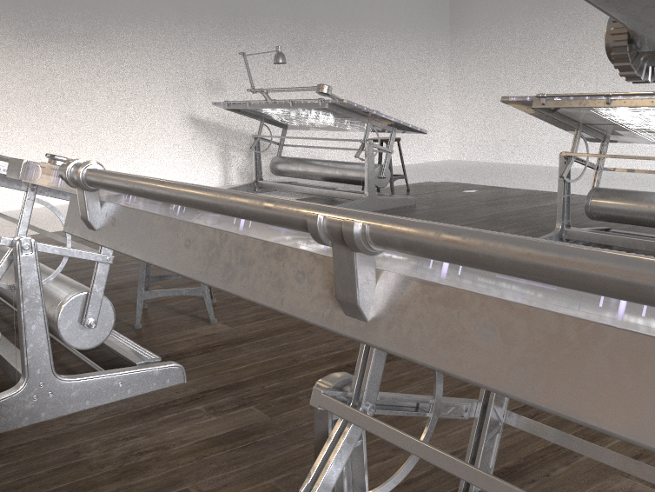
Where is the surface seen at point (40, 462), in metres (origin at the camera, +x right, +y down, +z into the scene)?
(-0.79, 0.60, 2.12)

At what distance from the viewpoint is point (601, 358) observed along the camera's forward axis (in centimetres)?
29

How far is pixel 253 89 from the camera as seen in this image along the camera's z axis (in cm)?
658

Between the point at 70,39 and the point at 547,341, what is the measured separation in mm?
7597

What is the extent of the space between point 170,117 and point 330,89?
2742 millimetres

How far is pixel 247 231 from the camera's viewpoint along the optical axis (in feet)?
1.63

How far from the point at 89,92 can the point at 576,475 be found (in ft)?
21.3

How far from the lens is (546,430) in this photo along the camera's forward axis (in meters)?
1.17

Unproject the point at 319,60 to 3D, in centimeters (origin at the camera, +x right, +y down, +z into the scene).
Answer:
(-10, -217, 896)

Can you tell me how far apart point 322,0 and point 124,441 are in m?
7.48

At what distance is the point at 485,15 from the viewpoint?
31.7 feet

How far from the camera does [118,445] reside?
2208 millimetres

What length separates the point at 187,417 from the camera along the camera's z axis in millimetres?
2385

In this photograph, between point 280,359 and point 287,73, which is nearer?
point 280,359

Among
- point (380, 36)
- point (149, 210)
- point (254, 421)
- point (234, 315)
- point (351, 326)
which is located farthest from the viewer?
point (380, 36)

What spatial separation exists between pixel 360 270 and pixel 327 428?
727mm

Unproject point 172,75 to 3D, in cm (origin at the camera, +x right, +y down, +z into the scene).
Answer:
(-160, -176, 788)

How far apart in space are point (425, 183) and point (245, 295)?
298 inches

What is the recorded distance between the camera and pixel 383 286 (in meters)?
0.39

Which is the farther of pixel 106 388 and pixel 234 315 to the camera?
pixel 234 315

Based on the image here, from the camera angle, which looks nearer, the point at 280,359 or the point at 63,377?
the point at 63,377

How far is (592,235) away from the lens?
4.39 m

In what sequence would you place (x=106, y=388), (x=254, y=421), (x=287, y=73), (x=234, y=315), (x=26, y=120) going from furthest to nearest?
(x=287, y=73)
(x=26, y=120)
(x=234, y=315)
(x=106, y=388)
(x=254, y=421)
